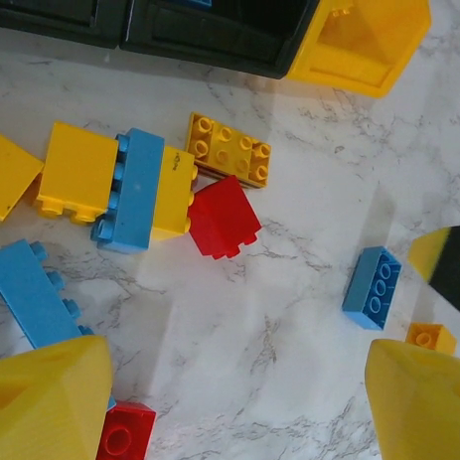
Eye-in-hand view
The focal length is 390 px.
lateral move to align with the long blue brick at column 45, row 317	87 mm left.
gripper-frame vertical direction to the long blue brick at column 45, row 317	Down.
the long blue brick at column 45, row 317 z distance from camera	173 mm.
